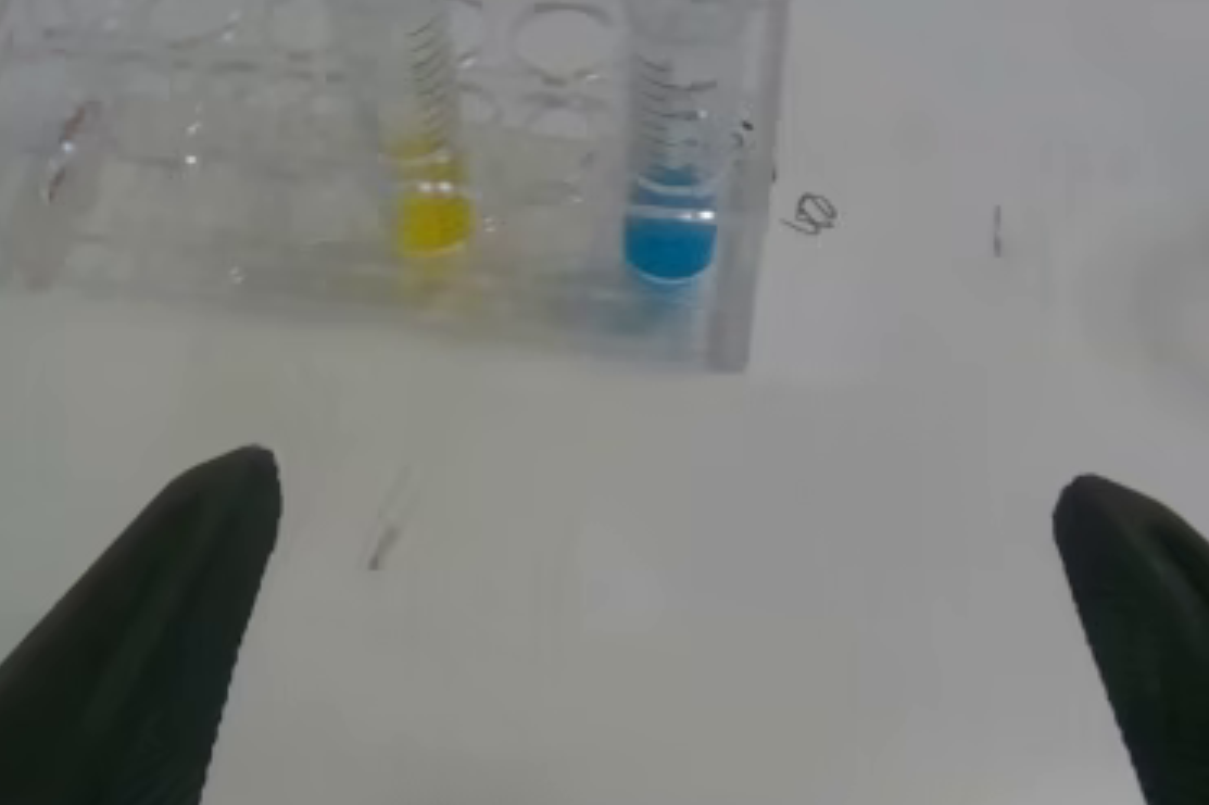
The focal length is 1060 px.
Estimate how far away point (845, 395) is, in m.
0.333
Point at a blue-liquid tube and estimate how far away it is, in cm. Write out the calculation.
Location: (685, 92)
Edges: (630, 115), (734, 115)
Size in the image = 734 - 630 = 104 px
Physical size ≈ 2.6 cm
Distance = focal length * physical size / size in the image = 1060 * 2.6 / 104 = 26.5 cm
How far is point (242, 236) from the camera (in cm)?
35.7
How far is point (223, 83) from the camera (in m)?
0.331
